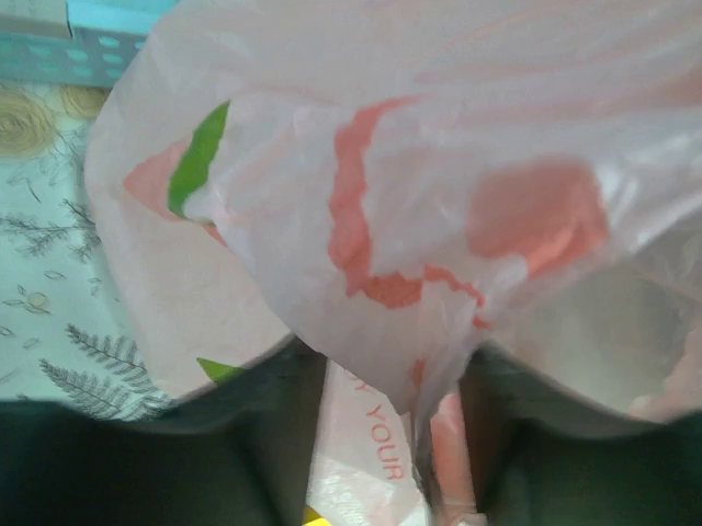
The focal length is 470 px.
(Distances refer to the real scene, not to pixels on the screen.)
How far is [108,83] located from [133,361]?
0.15 m

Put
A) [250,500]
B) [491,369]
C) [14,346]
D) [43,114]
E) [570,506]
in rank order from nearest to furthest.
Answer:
[570,506]
[250,500]
[491,369]
[14,346]
[43,114]

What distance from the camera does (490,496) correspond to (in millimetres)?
91

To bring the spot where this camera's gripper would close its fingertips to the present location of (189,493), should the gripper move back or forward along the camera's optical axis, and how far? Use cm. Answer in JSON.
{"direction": "back", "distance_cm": 9.1}

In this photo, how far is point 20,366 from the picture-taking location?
24.2 cm

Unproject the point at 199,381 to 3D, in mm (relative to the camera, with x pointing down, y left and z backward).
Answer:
(65, 82, -265)

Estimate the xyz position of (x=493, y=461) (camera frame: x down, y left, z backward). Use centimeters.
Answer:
(3.9, -2.8, -8.8)

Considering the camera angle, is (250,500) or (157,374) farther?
(157,374)

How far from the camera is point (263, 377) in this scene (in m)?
0.10

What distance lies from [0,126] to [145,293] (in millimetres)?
111

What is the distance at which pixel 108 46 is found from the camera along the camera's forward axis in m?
0.22

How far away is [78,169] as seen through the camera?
0.27m

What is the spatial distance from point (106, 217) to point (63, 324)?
0.192 feet

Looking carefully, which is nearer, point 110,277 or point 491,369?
point 491,369

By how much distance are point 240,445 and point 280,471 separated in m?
0.03

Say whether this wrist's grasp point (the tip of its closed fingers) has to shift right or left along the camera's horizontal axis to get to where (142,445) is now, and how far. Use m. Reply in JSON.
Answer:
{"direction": "left", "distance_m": 0.032}

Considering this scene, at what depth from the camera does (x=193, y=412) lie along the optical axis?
7.6 centimetres

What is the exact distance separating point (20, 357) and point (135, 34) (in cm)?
16.2

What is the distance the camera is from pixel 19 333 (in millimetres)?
244

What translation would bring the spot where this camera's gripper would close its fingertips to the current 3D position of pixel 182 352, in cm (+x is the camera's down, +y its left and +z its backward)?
(2.8, 10.2, -11.4)

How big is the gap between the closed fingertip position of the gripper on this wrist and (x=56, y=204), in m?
0.20

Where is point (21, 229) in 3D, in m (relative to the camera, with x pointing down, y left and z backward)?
(-0.017, 0.165, -0.252)

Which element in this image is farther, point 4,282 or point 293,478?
point 4,282

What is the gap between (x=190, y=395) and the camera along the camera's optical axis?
26.3cm

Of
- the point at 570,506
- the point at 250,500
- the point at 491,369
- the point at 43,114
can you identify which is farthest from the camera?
the point at 43,114

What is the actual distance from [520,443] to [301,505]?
66mm

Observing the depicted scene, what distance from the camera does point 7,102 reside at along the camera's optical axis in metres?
0.26
